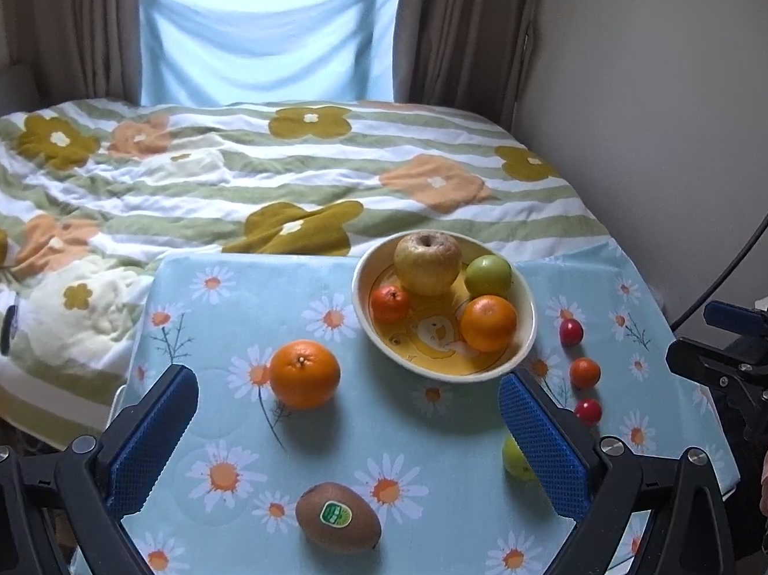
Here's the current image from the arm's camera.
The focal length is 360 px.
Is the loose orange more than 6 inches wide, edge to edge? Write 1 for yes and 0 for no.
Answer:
0
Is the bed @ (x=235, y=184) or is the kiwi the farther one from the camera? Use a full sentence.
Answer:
Between the kiwi and the bed, the one that lies farther from the camera is the bed.
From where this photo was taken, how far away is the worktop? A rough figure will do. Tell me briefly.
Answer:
The worktop sits 10 inches from the camera.
